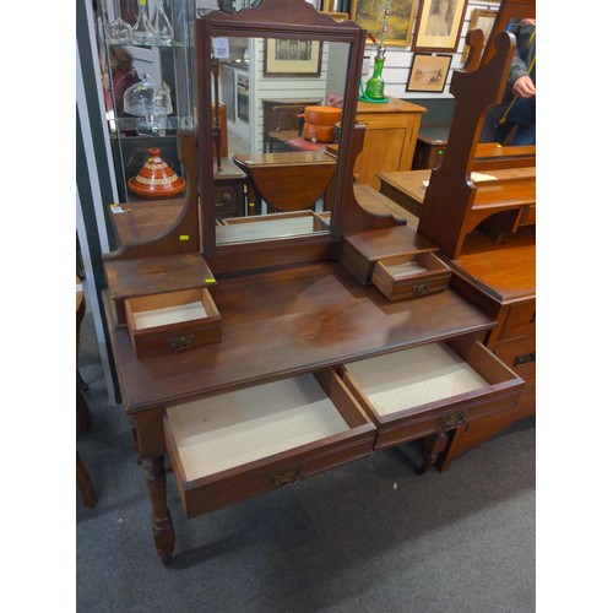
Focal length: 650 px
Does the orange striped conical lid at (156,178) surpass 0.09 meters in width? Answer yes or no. Yes
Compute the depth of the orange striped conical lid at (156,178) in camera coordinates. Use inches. Looks like 111 inches.
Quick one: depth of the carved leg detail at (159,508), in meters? That's 2.31 meters.
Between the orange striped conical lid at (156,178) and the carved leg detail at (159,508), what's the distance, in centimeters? 137 centimeters
